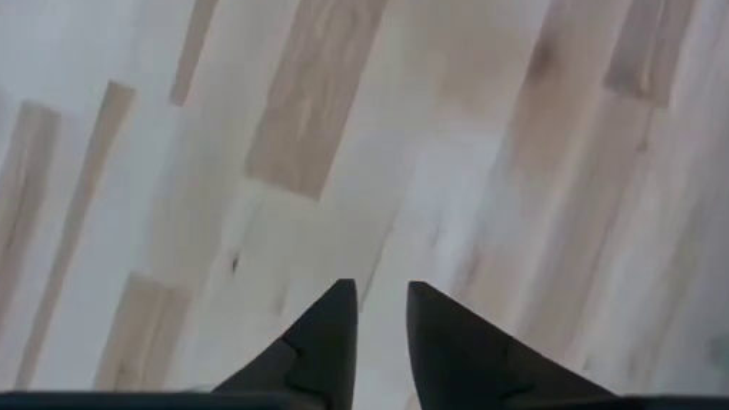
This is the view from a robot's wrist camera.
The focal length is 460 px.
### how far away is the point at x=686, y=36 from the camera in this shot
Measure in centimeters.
About 27.8 centimeters

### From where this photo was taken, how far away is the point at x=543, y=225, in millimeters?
About 274 millimeters

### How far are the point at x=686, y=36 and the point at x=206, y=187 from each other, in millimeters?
About 288 millimeters

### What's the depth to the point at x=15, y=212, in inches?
About 10.0 inches

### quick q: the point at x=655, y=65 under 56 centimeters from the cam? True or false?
True

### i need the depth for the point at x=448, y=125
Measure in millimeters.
About 269 millimeters

